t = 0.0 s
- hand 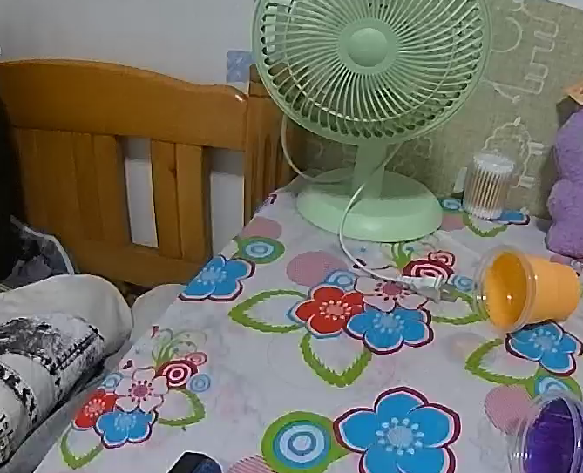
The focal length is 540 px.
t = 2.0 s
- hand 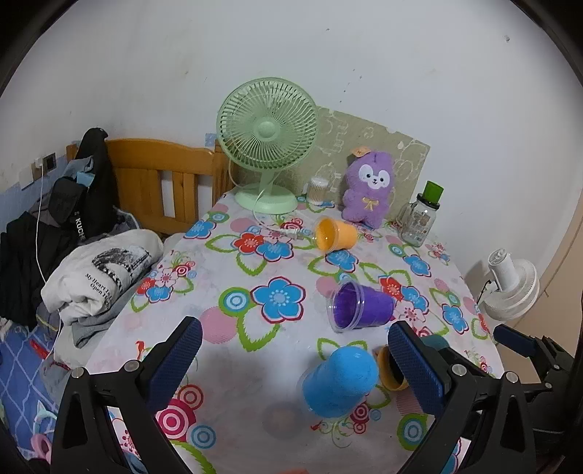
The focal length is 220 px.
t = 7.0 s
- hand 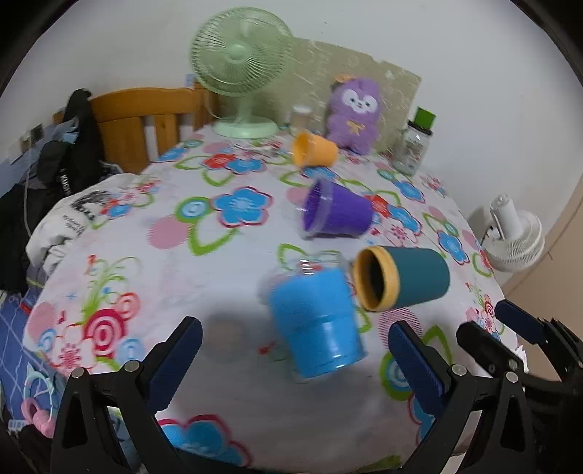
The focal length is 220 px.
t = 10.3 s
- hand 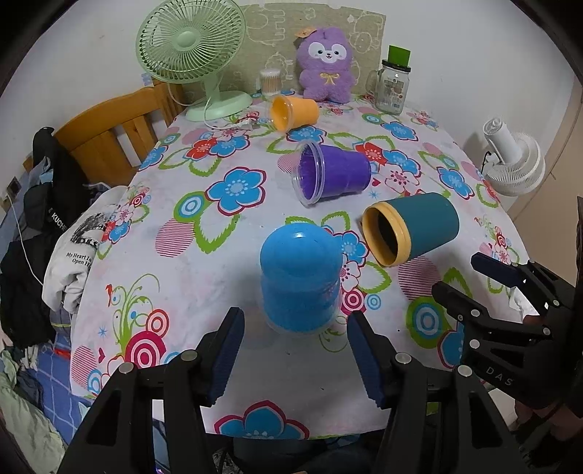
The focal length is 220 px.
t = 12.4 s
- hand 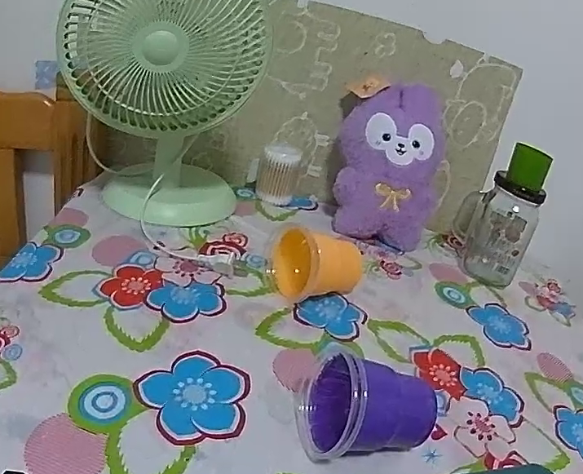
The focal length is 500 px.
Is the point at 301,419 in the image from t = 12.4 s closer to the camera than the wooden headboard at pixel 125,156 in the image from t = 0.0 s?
Yes

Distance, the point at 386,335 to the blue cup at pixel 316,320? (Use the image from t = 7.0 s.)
10.7 cm

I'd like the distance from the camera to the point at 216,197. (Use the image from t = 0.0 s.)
82.4 cm

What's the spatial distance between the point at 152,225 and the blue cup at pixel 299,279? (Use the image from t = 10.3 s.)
23.9 cm

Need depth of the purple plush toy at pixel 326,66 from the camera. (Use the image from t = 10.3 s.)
38.2 cm

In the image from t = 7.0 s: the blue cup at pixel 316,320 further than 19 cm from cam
No

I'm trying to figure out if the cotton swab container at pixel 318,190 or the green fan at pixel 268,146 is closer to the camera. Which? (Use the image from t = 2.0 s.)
The green fan

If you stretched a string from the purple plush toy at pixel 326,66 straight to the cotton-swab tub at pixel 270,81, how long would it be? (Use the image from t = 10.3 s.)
15.1 cm

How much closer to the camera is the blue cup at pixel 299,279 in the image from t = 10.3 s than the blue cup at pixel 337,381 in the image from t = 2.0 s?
4.0 cm

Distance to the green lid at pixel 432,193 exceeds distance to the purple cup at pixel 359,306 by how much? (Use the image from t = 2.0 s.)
22.4 cm

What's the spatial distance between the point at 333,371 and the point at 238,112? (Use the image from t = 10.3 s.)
53.1 cm

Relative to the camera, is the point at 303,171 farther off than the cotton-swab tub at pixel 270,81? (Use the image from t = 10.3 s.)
No

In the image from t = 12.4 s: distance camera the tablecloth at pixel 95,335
38.4 cm

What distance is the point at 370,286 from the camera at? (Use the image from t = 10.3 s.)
21.5 cm

